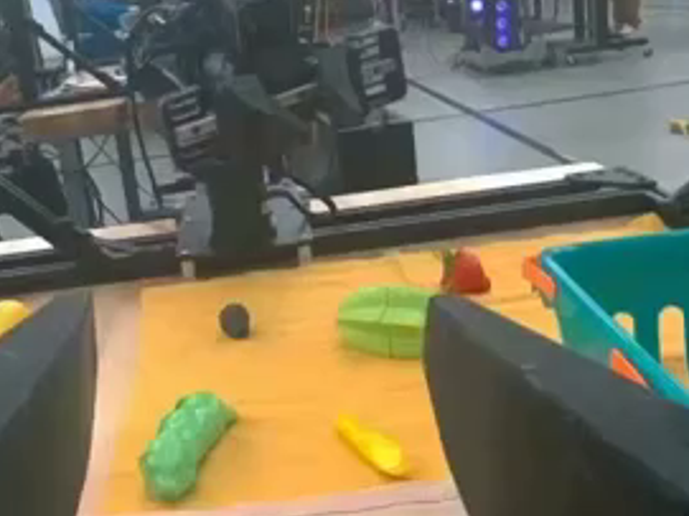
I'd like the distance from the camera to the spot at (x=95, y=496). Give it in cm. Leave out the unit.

43.9

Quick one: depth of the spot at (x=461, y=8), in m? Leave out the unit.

4.871

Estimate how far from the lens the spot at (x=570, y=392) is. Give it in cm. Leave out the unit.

8.3

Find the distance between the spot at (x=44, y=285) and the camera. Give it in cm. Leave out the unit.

74.1

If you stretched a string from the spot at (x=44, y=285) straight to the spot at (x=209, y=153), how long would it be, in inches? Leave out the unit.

9.4

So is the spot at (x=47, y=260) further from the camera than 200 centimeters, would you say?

No.

